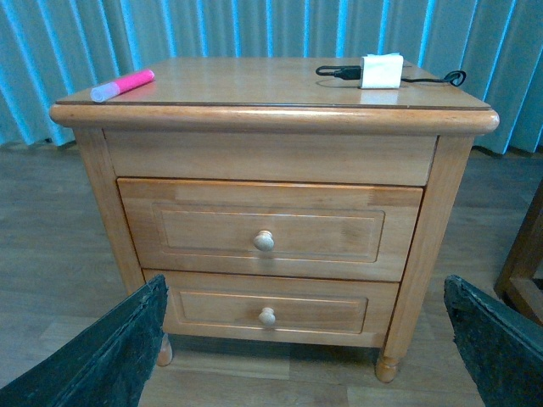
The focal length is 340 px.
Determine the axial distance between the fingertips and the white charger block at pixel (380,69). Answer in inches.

I'd say 14.1 in.

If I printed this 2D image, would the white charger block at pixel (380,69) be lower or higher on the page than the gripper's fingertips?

In the 2D image, the white charger block at pixel (380,69) appears higher than the gripper's fingertips.

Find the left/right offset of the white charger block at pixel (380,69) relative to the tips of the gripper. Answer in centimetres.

12.1 cm to the right.

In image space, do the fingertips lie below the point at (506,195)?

Yes.

